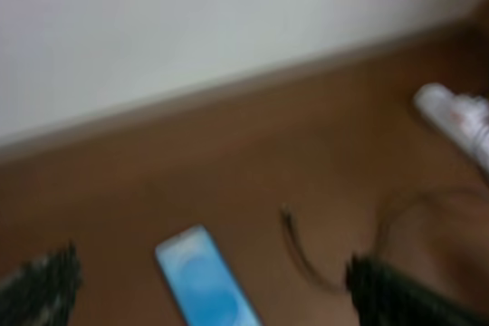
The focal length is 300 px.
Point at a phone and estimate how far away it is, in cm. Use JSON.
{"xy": [213, 302], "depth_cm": 36.6}
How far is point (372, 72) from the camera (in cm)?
66.6
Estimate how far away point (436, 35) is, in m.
0.782
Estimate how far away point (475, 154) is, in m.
0.532
